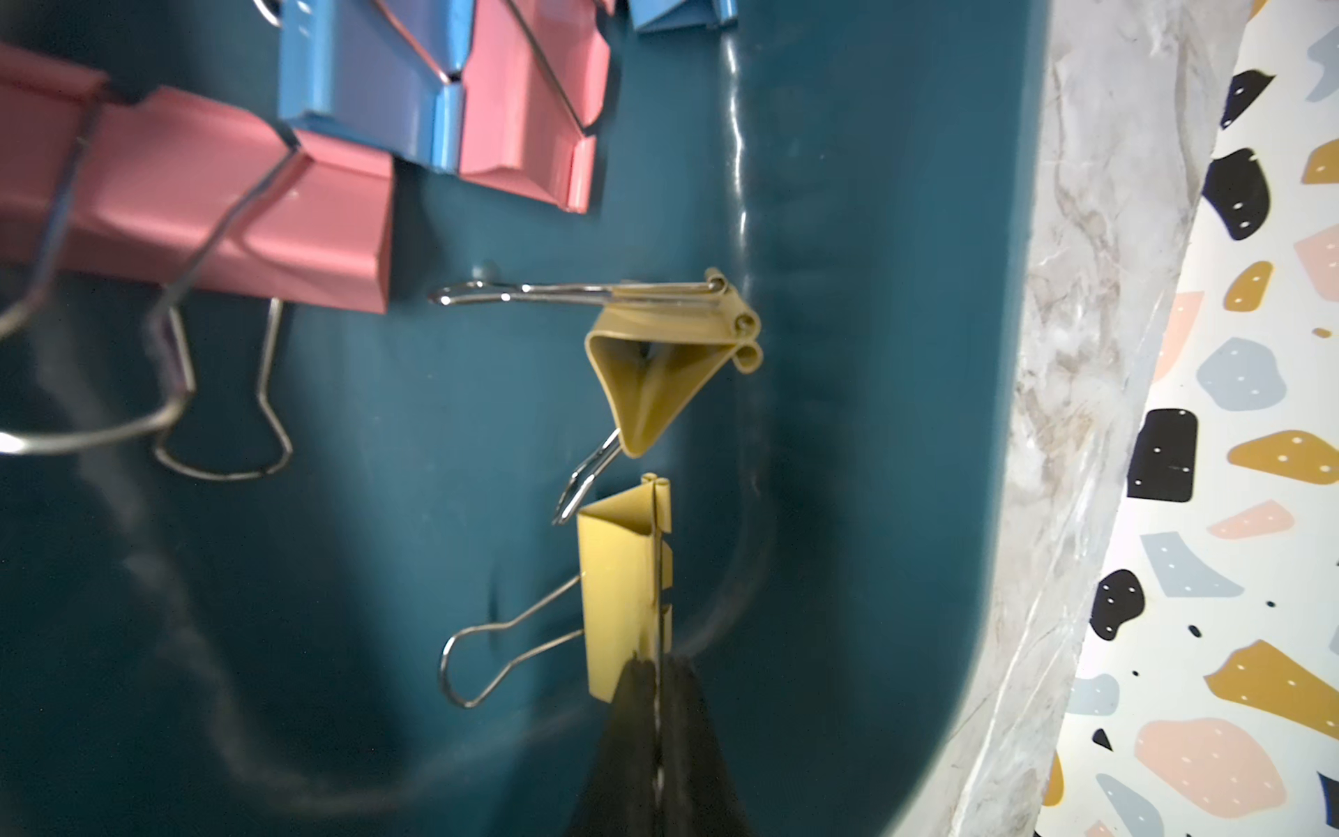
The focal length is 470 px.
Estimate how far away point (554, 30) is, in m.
0.09
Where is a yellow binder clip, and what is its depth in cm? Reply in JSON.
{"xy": [625, 579], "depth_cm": 10.1}
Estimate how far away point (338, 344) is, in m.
0.09
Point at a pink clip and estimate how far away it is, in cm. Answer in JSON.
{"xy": [527, 152], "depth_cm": 8.6}
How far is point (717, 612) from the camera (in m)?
0.15
